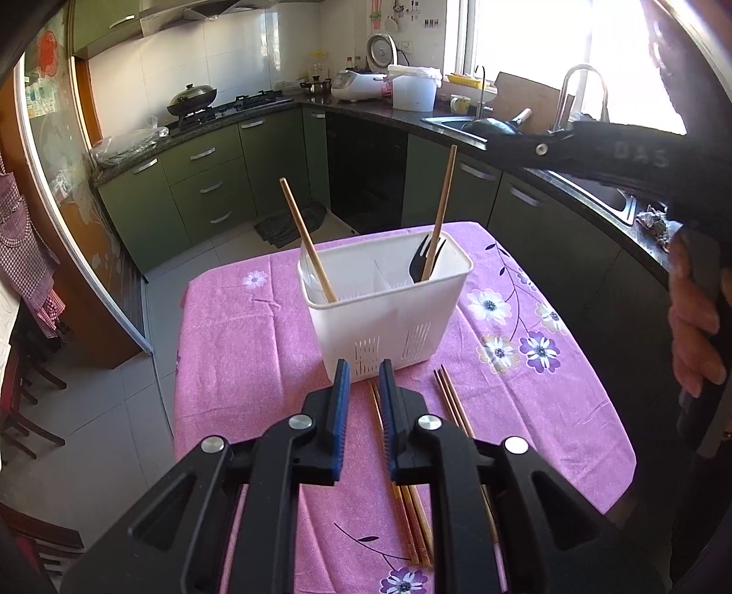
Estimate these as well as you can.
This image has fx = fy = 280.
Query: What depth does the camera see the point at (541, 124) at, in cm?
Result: 82.4
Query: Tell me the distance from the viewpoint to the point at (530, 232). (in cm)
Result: 70.1
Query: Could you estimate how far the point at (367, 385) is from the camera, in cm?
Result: 32.6
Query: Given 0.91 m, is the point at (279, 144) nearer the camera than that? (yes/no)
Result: no
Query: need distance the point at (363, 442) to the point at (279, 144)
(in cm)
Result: 168.8
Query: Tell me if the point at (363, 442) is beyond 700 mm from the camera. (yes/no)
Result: no
